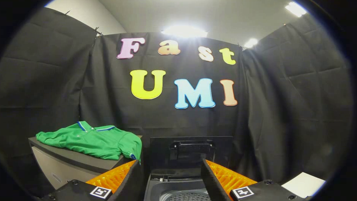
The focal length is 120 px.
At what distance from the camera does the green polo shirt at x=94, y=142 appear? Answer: 272 mm.
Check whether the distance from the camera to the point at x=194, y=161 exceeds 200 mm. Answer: Yes.
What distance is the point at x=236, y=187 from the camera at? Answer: 69 mm.
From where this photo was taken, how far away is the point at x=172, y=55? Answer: 1153 mm.
